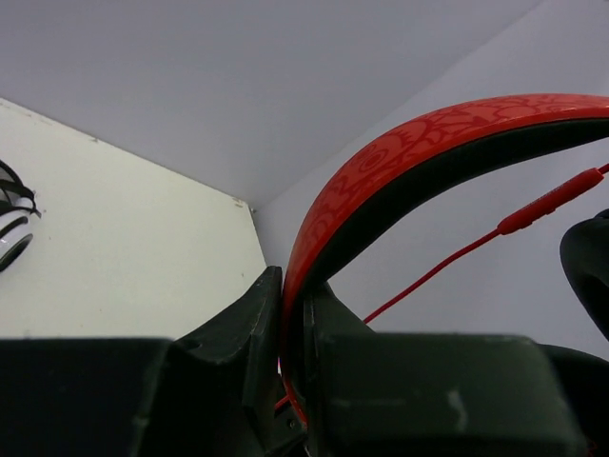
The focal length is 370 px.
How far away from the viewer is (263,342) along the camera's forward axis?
8.6 cm

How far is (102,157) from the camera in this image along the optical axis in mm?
707

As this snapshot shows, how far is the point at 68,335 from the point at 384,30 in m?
0.764

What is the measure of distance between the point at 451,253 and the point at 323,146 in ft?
1.394

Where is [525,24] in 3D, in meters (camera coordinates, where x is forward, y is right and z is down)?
(0.803, 0.478, -0.456)

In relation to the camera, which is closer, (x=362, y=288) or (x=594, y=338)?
(x=594, y=338)

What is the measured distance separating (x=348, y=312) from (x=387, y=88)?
0.883 metres

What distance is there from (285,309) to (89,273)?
555mm

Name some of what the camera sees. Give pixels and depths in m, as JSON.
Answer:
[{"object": "headband", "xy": [400, 157], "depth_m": 0.099}]

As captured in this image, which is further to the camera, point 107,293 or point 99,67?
point 99,67

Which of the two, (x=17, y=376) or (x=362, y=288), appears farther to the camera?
(x=362, y=288)

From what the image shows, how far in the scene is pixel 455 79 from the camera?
0.865m

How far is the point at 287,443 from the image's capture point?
286 millimetres

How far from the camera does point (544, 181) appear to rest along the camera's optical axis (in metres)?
0.717

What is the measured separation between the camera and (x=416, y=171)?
0.096m

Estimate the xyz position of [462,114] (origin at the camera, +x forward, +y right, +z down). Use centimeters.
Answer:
(10.1, 4.2, -3.2)

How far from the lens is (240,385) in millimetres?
61

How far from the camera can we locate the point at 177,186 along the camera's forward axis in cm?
85.2
